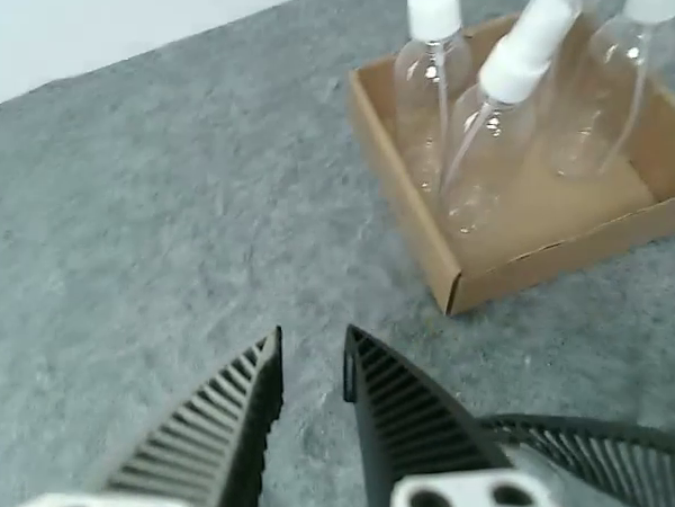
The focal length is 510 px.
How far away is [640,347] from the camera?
0.25 metres

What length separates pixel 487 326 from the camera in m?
0.26

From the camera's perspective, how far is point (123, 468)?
82 mm

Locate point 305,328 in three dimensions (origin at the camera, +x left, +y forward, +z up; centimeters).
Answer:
(1.7, 27.5, -4.1)

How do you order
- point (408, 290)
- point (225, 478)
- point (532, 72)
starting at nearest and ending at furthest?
point (225, 478) < point (532, 72) < point (408, 290)

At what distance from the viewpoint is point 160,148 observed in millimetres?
345

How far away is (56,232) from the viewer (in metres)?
0.33

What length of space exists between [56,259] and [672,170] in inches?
13.98

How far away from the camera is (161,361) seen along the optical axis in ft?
0.92

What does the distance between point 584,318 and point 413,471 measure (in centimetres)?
20.6

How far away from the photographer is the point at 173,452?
3.38 inches

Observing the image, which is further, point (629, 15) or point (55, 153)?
point (55, 153)

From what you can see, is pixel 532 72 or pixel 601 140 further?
pixel 601 140

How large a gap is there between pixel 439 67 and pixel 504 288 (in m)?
0.11

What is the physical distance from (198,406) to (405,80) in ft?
0.67

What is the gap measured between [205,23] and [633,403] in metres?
0.38

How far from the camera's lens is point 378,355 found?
0.12 m

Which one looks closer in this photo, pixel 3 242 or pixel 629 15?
pixel 629 15

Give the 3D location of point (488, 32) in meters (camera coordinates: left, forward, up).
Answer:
(-0.086, 0.294, 0.126)

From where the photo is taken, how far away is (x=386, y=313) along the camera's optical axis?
27.2 cm

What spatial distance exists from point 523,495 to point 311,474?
0.624ft

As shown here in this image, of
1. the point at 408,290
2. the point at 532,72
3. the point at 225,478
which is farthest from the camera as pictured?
the point at 408,290

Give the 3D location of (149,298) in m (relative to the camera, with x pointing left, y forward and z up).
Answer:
(0.110, 0.297, -0.026)
